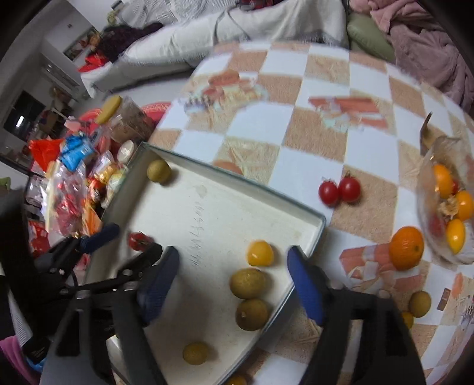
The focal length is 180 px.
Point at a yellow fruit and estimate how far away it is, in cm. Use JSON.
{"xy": [260, 253], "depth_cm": 13.2}
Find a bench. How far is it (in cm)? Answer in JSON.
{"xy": [311, 142], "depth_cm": 16.5}
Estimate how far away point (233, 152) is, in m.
0.190
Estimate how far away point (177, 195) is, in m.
0.191
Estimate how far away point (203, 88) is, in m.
0.243
